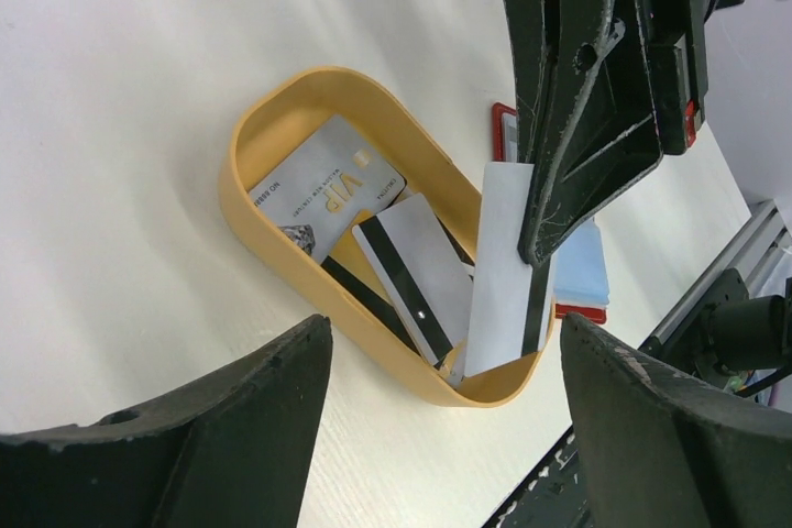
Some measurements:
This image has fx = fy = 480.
<question>Please say if the white credit card at x=513, y=286 is on the left or right of the tool.</question>
<answer>right</answer>
<question>What forward advance puts the fingertips level with the white credit card at x=513, y=286? Measure in cm.</question>
<answer>about 3.7 centimeters</answer>
